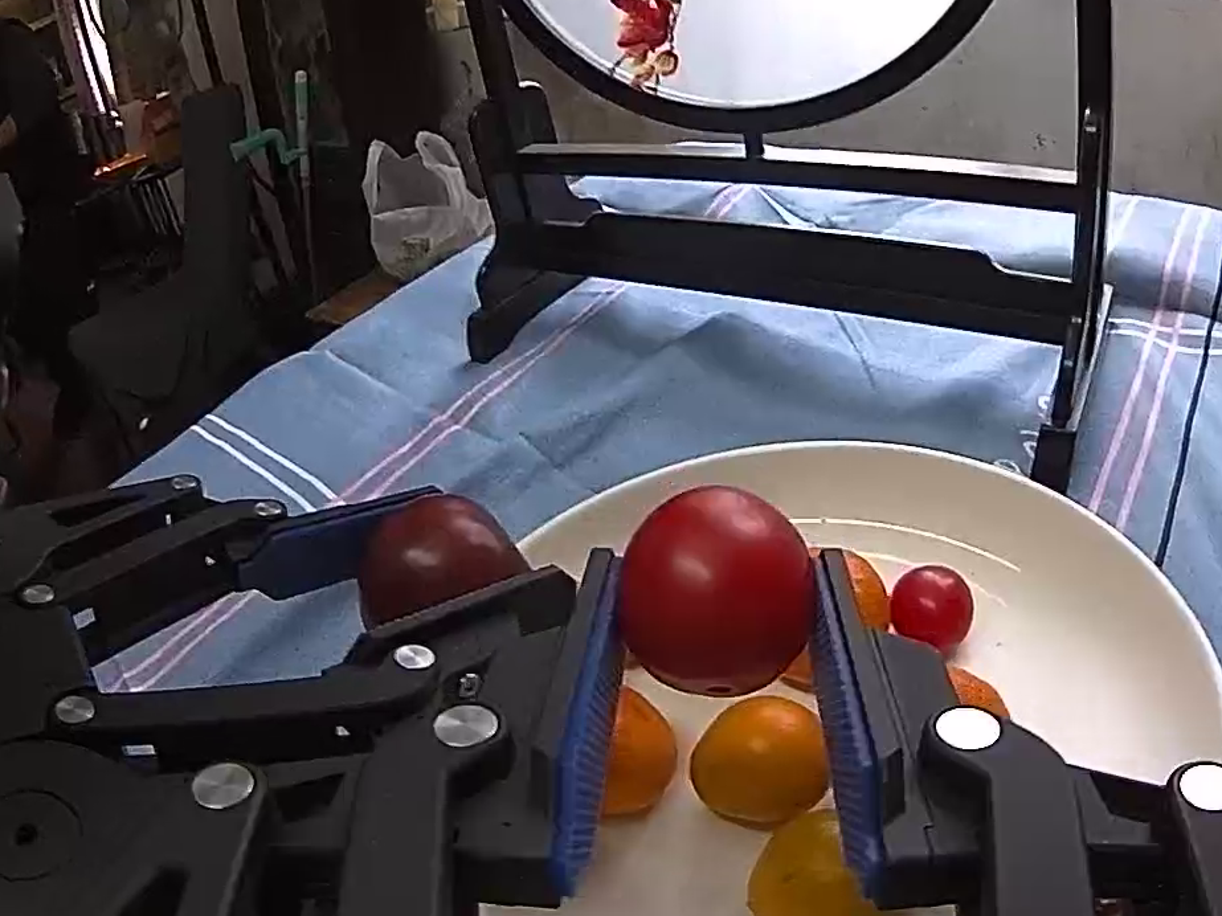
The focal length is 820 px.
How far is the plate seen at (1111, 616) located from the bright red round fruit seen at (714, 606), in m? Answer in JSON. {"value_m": 0.188}
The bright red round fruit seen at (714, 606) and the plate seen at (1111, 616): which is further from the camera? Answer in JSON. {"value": "plate"}
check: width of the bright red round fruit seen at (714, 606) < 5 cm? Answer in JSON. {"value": true}
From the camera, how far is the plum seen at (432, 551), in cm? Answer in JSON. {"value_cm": 16.2}
